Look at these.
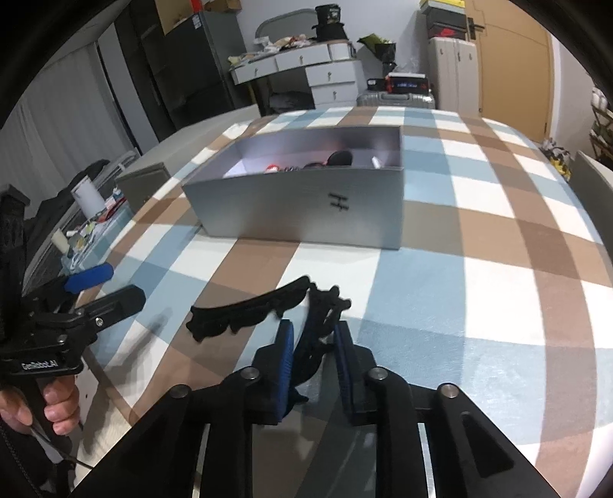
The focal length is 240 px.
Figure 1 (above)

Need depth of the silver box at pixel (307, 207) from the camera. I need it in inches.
6.3 inches
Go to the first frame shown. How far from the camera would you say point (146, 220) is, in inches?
12.0 inches
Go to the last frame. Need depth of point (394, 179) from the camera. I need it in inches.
4.8 inches
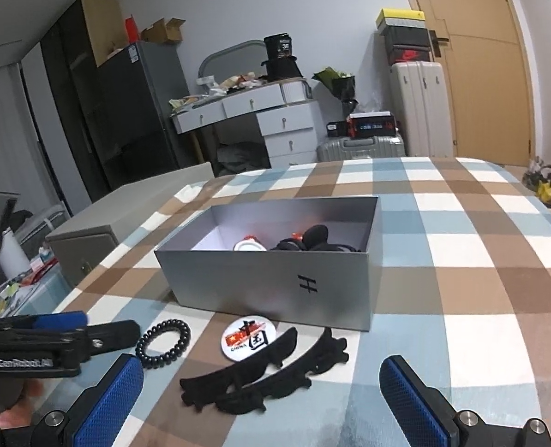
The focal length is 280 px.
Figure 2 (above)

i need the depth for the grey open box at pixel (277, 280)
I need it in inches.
7.6 inches
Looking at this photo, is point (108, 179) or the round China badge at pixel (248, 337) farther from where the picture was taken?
point (108, 179)
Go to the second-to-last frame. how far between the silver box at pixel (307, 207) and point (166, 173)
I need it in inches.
16.7 inches
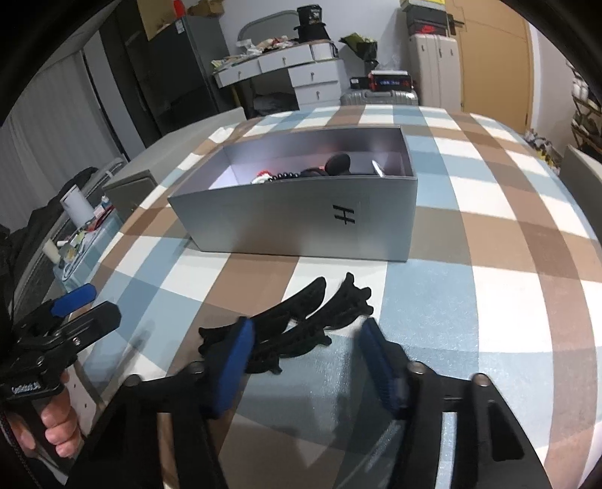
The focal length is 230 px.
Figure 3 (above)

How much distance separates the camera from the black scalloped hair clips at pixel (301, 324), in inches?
5.0 inches
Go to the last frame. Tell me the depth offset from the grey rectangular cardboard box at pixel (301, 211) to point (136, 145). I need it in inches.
73.6 inches
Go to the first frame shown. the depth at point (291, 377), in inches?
4.6 inches
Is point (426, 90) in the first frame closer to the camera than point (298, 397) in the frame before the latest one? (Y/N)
N
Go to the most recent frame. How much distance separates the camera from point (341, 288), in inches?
5.4 inches
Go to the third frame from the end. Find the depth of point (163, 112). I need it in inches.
69.0 inches
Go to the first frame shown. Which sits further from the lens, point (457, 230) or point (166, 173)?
point (166, 173)
